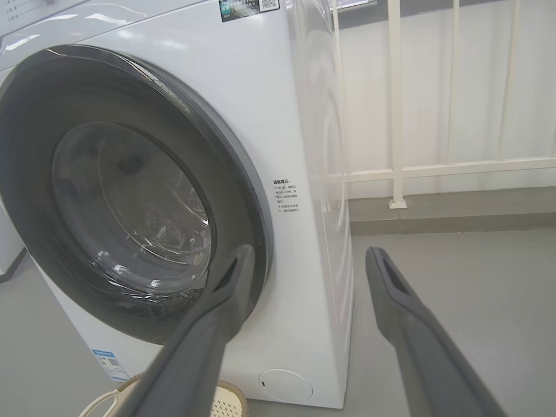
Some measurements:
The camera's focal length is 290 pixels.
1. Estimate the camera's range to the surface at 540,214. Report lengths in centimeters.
Estimated at 91.2 cm.
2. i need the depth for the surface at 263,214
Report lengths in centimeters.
Roughly 36.8 cm.
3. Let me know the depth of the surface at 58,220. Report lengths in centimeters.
I'd estimate 51.8 cm.
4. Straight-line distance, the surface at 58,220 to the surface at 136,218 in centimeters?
Approximately 12.9 cm.
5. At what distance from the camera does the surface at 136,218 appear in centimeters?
Roughly 54.0 cm.
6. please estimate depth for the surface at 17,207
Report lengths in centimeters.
48.7 cm from the camera.
